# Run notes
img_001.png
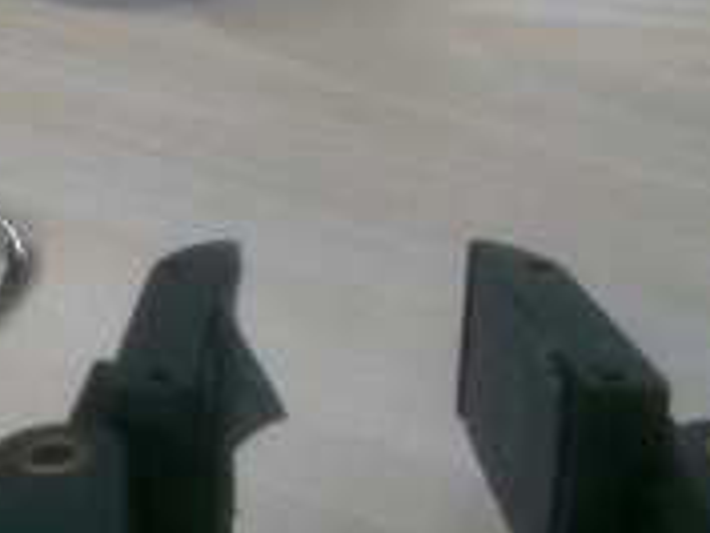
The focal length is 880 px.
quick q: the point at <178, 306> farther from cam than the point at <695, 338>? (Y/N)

N.

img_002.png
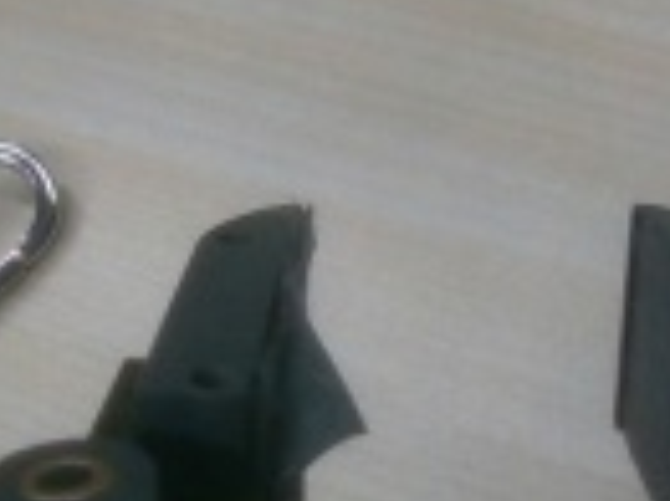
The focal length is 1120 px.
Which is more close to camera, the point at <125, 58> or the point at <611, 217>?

The point at <611, 217>.

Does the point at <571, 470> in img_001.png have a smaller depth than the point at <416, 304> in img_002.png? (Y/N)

Y.

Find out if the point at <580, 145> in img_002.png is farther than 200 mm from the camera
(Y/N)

N.

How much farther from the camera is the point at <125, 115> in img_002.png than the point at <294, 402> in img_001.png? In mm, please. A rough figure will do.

31 mm.

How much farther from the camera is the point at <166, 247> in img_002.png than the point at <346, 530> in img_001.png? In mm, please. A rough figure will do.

29 mm.

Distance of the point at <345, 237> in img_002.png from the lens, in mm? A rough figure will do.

Approximately 164 mm.

